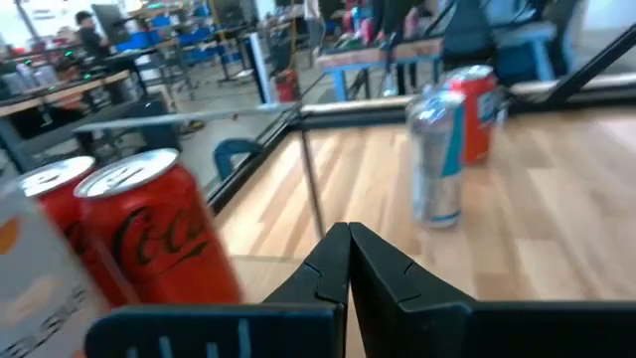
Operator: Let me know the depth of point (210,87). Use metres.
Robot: 5.23 m.
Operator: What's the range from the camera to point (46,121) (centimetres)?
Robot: 283 cm.
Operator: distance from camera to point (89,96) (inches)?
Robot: 126 in.
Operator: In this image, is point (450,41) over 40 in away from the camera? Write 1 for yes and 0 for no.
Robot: 0
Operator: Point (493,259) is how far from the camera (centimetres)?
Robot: 30 cm.
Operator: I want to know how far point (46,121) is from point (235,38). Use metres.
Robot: 3.02 m.
